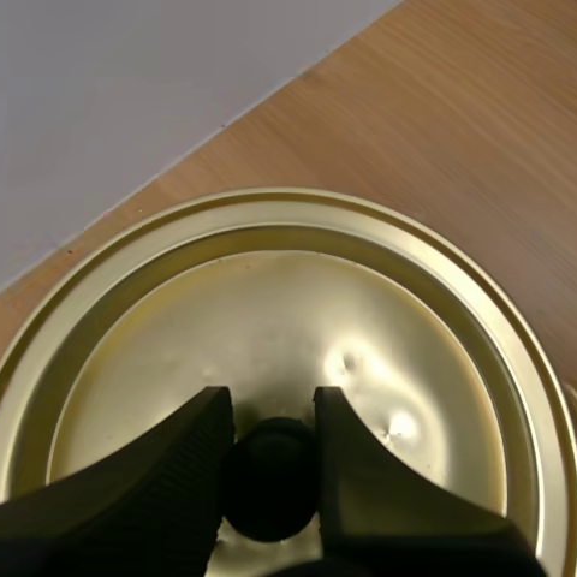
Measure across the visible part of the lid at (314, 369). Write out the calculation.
True size: about 15.8 cm
Edges: (15, 339), (560, 395)
Size in pixels = sqrt((560 - 15)^2 + (395 - 339)^2) = 548 px
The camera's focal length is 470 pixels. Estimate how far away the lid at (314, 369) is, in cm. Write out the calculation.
Distance from the camera = focal length * true size / size in pixels = 470 * 15.8 / 548 = 13.6 cm
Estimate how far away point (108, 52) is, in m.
0.23
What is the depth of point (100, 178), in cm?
28.8
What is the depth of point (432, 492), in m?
0.07
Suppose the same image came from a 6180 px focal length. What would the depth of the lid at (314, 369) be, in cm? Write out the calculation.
Distance from the camera = focal length * true size / size in pixels = 6180 * 15.8 / 548 = 178.2 cm
